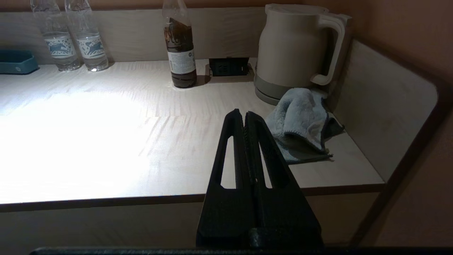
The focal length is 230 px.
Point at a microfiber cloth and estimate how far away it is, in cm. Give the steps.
Location: (301, 125)
Edge pixels: (287, 91), (322, 159)
Apparent size = √((322 − 287)² + (159 − 91)²) = 76 px
Real size ≈ 13.0 cm
Distance = focal length × real size ÷ apparent size = 230 × 13.0 ÷ 76 = 39.3 cm
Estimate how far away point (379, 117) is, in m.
0.351
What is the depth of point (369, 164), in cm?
37.7
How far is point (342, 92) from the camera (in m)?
0.446
